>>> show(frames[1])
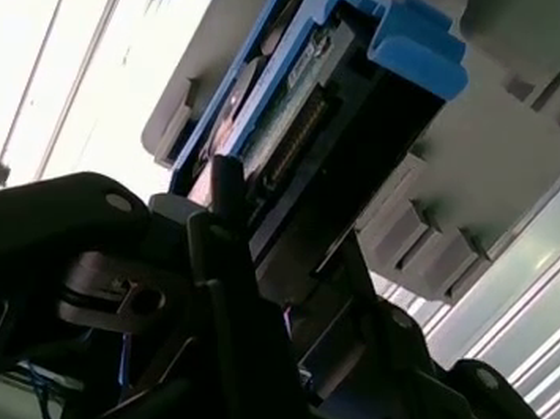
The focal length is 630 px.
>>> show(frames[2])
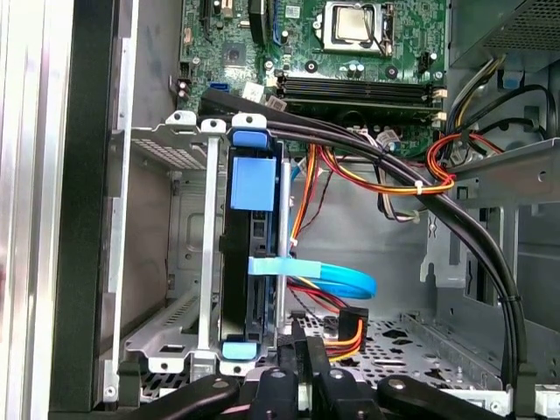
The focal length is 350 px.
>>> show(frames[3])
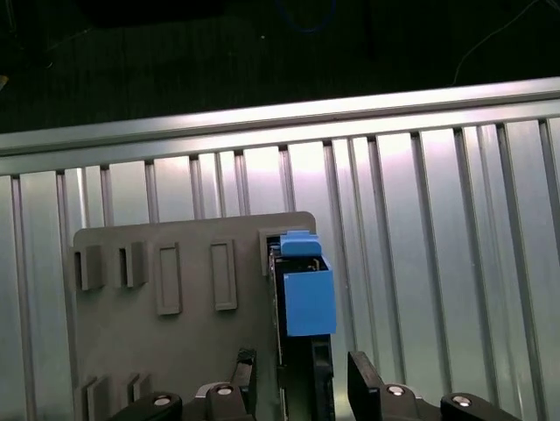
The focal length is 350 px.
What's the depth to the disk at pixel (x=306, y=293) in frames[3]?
0.144 m
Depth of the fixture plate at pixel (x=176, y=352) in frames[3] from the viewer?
0.289 m
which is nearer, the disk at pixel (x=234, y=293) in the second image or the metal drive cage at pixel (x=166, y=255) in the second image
The disk
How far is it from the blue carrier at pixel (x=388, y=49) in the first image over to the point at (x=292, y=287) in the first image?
0.056 m
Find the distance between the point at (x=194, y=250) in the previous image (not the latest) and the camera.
0.322 m
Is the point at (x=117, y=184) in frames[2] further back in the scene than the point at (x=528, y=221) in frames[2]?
Nope
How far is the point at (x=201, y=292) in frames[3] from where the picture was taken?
0.291 m
